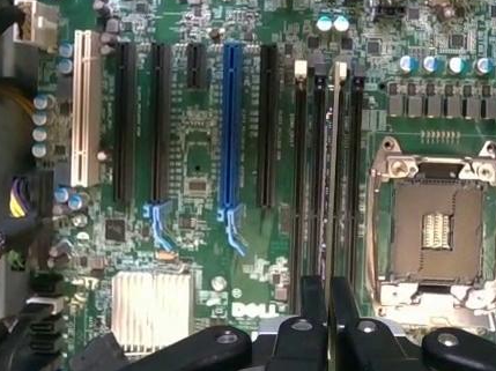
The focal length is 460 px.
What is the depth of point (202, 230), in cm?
26.1
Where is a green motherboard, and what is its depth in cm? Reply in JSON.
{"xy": [195, 149], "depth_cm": 26.1}
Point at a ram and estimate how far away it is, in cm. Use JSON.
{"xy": [333, 183], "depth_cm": 25.2}
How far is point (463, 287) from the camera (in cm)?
25.2
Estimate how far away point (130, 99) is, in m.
0.255
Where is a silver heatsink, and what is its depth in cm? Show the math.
Pixel: (153, 310)
Edges: (111, 312), (192, 312)
Apparent span = 192 − 111 = 81 px
Actual span ≈ 4.5 cm
Distance from the camera = focal length × actual span / apparent span = 460 × 4.5 / 81 = 25.6 cm
